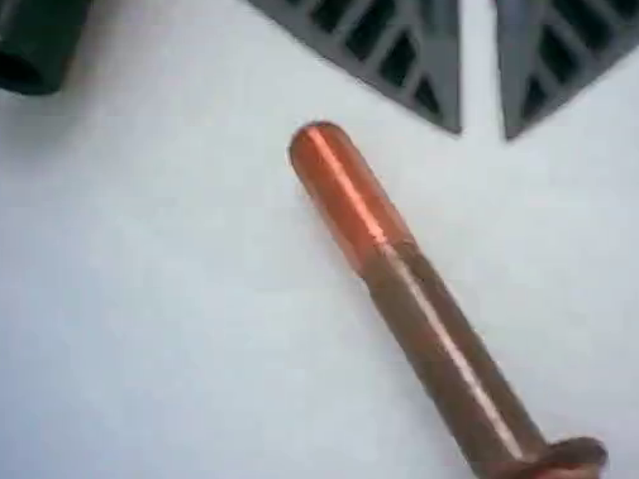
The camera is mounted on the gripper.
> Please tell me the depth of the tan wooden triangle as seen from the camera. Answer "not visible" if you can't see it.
not visible
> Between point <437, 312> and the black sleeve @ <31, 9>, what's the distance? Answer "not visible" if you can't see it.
118 millimeters
